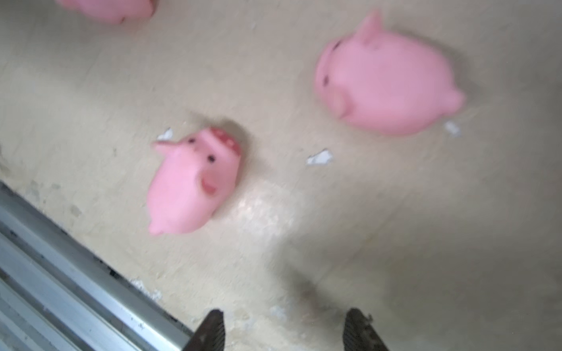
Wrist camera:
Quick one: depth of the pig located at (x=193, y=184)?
roughly 10.6 cm
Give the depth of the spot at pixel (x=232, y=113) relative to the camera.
roughly 12.8 cm
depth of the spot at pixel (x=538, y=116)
roughly 9.4 cm
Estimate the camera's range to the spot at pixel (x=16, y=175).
roughly 17.5 cm
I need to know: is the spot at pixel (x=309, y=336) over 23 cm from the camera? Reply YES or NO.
NO
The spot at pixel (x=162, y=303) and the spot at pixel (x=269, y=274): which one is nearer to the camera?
the spot at pixel (x=269, y=274)
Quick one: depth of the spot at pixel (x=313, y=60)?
roughly 11.5 cm
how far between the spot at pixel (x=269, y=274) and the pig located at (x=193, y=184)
roughly 5.6 cm
